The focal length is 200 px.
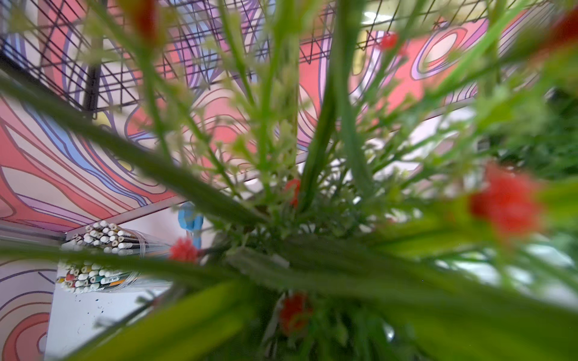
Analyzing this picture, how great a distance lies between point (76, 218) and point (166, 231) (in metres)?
0.20

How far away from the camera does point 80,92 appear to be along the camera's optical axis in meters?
0.27

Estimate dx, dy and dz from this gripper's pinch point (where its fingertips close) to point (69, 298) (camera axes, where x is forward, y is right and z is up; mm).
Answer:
(314, -446, -180)

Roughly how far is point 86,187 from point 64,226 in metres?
0.16

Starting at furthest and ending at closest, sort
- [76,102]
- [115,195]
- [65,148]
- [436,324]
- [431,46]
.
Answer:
[115,195] → [431,46] → [65,148] → [76,102] → [436,324]

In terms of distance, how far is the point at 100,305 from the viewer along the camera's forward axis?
0.40 metres

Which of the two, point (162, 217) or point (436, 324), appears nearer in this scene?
point (436, 324)

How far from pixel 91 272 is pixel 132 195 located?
246 mm

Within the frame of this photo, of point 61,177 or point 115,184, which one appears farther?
point 115,184

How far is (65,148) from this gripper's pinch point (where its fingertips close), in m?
0.44

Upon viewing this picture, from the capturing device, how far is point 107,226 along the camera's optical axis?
11.07 inches

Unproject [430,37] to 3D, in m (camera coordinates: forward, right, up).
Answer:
(0.383, 0.269, 0.250)

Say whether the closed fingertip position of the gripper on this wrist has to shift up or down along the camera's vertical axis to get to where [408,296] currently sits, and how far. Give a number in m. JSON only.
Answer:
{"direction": "up", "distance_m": 0.023}

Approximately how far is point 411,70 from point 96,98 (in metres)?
0.56

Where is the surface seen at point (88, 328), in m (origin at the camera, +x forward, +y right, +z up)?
(0.387, -0.386, -0.271)

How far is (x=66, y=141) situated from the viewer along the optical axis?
316 mm

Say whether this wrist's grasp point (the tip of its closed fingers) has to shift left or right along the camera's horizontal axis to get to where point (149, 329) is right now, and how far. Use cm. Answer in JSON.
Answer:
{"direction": "left", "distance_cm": 3.8}

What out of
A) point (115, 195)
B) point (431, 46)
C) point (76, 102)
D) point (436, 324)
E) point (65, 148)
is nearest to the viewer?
point (436, 324)

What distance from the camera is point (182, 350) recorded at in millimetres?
51

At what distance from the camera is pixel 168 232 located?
0.46m

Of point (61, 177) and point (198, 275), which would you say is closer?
point (198, 275)

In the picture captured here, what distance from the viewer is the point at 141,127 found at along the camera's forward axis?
0.34 meters

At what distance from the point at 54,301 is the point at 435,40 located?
2.961ft

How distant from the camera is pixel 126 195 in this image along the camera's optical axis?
45.5cm

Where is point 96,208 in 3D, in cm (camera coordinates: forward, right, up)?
(45.3, -43.5, -6.5)

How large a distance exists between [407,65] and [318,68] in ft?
0.66

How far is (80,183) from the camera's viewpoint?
38.6cm
